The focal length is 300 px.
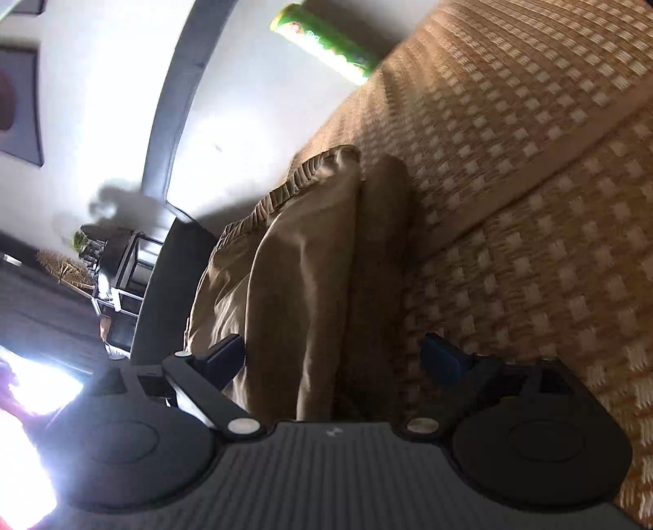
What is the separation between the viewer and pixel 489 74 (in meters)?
0.17

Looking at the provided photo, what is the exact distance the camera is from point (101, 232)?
1125mm

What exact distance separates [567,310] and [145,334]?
1.06 meters

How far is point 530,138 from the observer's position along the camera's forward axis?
0.418 feet

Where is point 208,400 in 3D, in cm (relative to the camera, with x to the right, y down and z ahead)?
(-3.0, 3.3, 6.6)

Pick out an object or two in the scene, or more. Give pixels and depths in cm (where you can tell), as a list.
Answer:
- checked woven mat (530, 183): 12.2 cm
- green can (326, 41): 44.1 cm
- tan garment (294, 277)

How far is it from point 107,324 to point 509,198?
6.884 feet

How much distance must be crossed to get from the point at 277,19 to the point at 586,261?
0.62 meters

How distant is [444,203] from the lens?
0.18m

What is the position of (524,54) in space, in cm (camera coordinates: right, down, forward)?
(14.0, -15.2, 13.9)

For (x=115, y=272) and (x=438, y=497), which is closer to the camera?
(x=438, y=497)

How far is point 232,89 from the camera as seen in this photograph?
60.8 cm

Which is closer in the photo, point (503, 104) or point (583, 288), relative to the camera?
point (583, 288)

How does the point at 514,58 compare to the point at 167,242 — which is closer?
the point at 514,58

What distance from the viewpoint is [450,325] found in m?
0.14

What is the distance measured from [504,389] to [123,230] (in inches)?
62.46

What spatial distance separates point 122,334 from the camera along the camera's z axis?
1537 millimetres

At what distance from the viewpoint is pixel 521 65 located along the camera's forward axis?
0.14 metres
